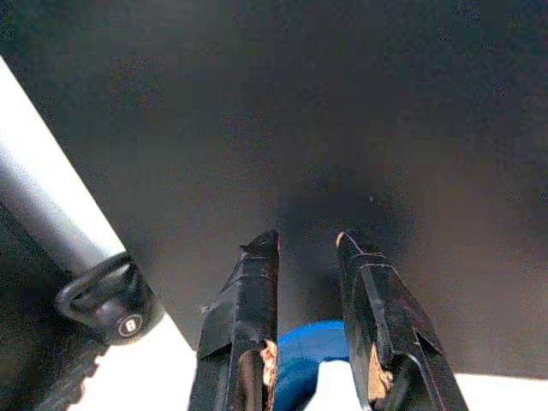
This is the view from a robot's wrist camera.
Which is further off, the spot at (92, 86) or the spot at (326, 384)? spot at (326, 384)
Does the gap between the lens and the spot at (134, 319) exceed 0.5 m? (Y/N) Y
Find the black kettlebell. Give the pixel, then the depth in m. (110, 305), 0.777 m
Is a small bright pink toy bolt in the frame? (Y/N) N
